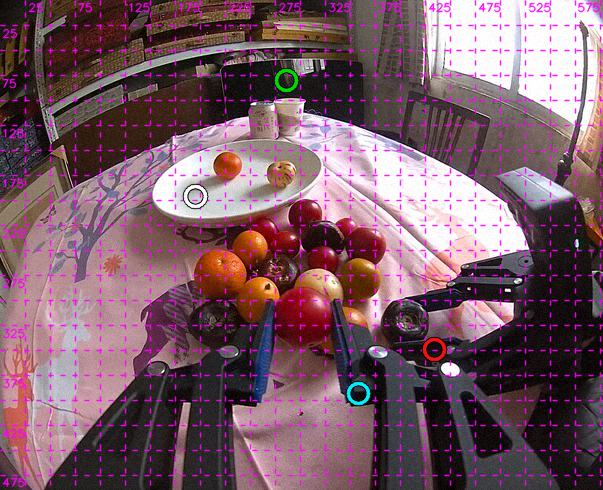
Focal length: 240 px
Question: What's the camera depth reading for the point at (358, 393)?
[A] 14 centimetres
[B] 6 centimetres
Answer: [B]

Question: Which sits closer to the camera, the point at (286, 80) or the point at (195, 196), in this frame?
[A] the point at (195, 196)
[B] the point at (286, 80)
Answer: [A]

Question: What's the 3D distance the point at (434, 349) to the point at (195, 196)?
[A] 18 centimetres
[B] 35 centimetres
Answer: [B]

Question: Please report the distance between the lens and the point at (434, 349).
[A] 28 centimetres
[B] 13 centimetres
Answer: [B]

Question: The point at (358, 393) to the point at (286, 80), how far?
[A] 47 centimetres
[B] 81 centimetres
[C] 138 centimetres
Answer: [C]

